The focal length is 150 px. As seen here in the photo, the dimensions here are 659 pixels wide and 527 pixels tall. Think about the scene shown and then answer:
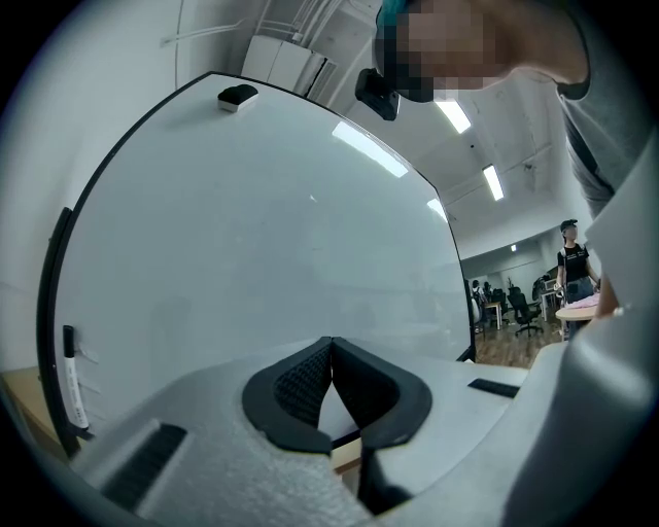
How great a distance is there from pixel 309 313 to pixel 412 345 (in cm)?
26.0

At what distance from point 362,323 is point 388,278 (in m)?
0.117

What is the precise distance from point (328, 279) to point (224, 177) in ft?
0.748

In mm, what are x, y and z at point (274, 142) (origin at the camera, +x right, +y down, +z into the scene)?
(-111, -239, 261)

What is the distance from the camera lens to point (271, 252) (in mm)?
206

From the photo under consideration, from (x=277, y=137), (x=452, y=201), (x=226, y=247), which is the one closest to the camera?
(x=226, y=247)

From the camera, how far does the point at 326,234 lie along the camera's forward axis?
0.263m

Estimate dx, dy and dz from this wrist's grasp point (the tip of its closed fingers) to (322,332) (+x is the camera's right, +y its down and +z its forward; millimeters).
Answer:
(-17, 51, 100)

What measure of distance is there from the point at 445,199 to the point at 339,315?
175.67 inches

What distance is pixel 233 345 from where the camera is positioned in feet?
0.495

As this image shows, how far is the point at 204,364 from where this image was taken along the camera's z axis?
127 mm

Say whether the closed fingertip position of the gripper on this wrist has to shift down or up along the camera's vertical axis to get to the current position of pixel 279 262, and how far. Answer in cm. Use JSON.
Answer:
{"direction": "up", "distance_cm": 5.0}

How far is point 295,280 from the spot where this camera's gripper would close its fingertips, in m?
0.120

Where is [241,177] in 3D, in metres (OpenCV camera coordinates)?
(-0.138, -0.131, 0.209)

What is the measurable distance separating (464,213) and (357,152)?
16.606ft

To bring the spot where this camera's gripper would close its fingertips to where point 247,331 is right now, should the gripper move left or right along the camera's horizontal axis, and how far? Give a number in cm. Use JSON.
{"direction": "left", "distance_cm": 10.5}

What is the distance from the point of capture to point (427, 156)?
86.46 inches

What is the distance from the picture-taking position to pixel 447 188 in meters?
2.873

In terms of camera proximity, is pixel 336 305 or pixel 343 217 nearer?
pixel 336 305

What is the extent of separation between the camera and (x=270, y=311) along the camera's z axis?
184 mm

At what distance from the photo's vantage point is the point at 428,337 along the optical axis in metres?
0.339

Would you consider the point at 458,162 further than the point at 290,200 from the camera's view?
Yes

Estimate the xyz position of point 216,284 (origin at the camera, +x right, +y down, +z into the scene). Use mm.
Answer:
(-134, 29, 160)

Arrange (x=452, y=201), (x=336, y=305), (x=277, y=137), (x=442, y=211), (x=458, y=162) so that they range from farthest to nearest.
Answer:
(x=452, y=201) > (x=458, y=162) > (x=442, y=211) > (x=277, y=137) > (x=336, y=305)

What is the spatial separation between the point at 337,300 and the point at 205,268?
18.7 cm

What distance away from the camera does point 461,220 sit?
374.1 cm

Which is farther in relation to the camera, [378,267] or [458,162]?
[458,162]
